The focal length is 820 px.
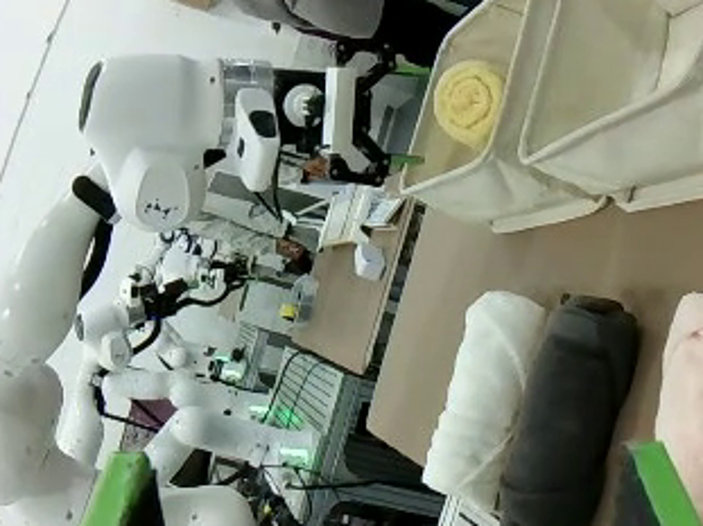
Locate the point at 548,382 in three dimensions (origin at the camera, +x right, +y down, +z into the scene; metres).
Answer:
(0.156, 0.096, 0.636)

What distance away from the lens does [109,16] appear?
4.484m

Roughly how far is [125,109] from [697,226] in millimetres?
503

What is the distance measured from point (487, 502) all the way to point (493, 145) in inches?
14.27

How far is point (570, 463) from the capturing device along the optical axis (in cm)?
61.4

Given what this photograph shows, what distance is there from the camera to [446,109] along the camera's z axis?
30.70 inches

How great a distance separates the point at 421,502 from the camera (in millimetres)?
2061

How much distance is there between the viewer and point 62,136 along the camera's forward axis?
4.443 m

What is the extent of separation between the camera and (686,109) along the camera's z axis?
0.485 metres

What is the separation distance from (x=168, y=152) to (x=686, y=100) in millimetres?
462

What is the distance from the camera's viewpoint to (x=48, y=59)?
4398mm

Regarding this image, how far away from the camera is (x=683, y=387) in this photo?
468mm

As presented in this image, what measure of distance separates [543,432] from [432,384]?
0.443 meters

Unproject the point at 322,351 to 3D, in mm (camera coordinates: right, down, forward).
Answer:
(-90, 265, 2467)

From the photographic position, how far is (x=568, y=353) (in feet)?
2.064

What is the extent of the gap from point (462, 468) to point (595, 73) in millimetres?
397

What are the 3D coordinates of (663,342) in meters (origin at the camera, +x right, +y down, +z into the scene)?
(0.246, 0.063, 0.617)
